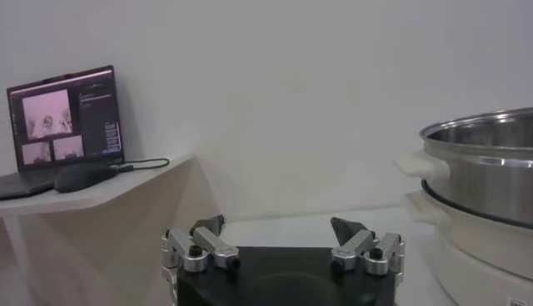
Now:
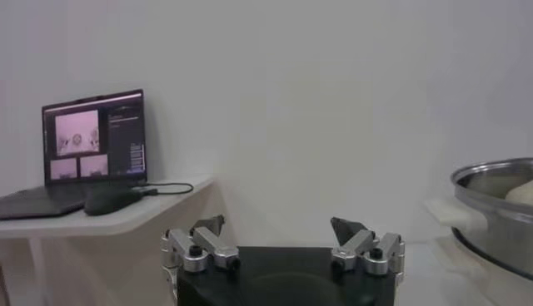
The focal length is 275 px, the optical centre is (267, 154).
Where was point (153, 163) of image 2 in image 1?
[130, 142]
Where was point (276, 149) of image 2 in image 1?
[254, 120]
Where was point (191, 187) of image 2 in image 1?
[167, 161]
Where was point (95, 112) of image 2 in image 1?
[64, 92]
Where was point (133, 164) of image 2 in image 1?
[109, 143]
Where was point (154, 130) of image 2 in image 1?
[128, 107]
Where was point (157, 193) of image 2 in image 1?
[133, 168]
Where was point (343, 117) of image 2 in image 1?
[319, 85]
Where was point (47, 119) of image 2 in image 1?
[14, 101]
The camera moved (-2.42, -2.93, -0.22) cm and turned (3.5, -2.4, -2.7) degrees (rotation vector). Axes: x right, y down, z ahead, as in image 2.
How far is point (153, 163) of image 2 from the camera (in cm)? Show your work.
Match in image 1: (130, 142)
Lens distortion: small
With the camera's turn undone = (130, 142) rotated by (-3.5, 2.4, 2.7) degrees = (145, 153)
Parallax in y = 153 - 163 = -10 px
Pixels from centre = 153 - 154 = -1 px
Depth = (focal length · move down - pixels from centre · move ahead) / parallax = (275 · (-2.93) - (-1) · (-0.22)) / (-10) = (-805.75 - 0.22) / (-10) = -805.97 / (-10) = 80.6 cm
